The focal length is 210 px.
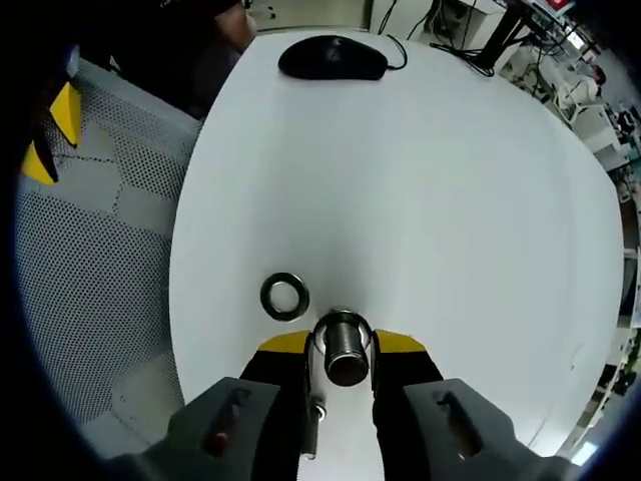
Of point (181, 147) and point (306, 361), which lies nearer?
point (306, 361)

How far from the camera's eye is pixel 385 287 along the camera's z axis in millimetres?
147

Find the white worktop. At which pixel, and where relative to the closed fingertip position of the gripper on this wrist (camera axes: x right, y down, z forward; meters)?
(421, 180), offset (0.062, -0.104, 0.029)

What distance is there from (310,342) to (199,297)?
0.11m

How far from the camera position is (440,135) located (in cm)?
16.2

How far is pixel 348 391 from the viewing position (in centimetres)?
13.8

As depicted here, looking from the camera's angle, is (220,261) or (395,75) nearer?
(220,261)

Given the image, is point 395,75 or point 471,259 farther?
point 395,75

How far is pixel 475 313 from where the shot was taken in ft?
0.47

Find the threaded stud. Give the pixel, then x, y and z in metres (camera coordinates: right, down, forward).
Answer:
(344, 359), at (0.006, 0.050, 0.080)

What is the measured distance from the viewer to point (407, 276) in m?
0.15

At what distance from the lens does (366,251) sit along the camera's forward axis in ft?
0.49

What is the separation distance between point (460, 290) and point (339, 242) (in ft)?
0.35

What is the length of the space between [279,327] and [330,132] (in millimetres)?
161

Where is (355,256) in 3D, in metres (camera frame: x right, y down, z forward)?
(0.017, 0.011, 0.150)

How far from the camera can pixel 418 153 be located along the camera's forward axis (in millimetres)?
160

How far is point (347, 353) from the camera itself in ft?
0.27

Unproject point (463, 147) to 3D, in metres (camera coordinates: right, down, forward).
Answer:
(0.128, -0.090, 0.161)

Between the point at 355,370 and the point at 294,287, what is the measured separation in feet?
0.26
